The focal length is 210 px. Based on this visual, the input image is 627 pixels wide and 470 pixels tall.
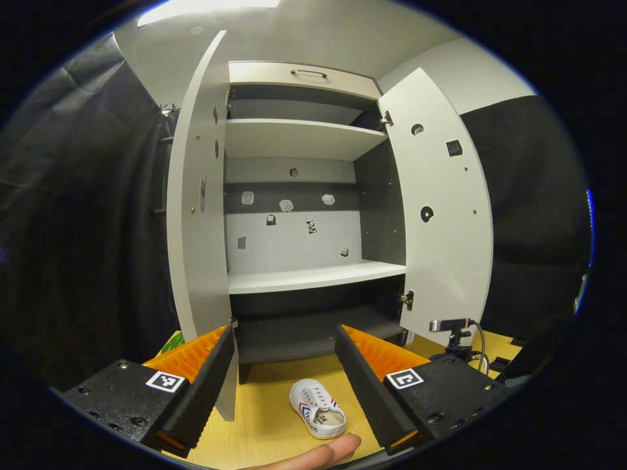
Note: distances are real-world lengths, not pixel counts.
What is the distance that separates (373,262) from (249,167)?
1.758 ft

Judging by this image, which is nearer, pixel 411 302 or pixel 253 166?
pixel 411 302

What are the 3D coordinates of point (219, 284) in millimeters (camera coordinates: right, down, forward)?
(-142, 89, 289)

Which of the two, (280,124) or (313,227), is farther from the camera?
(313,227)

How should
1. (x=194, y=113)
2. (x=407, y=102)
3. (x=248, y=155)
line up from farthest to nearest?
(x=248, y=155), (x=407, y=102), (x=194, y=113)

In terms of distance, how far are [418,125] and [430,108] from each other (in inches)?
2.66

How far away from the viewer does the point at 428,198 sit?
41.9 cm

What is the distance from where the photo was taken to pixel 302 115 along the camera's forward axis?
2.104ft

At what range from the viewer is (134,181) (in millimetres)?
603

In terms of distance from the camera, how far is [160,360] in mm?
70

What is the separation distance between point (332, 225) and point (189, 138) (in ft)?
2.02

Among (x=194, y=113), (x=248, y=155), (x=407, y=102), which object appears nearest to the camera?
(x=194, y=113)

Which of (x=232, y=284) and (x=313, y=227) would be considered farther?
(x=313, y=227)

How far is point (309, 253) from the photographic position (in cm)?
71.5

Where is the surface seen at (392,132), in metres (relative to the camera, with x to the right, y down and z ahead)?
(0.237, -0.325, 0.496)

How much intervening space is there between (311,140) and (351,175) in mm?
252

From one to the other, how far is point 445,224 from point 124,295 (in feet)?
3.27

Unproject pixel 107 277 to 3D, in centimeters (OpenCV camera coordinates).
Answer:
(-64.4, 15.6, 40.4)

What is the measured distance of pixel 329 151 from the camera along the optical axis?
0.65 metres

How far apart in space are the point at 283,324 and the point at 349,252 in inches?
14.52

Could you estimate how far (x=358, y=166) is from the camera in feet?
2.37

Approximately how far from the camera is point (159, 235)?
80.4 cm

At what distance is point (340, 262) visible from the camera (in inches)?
29.58
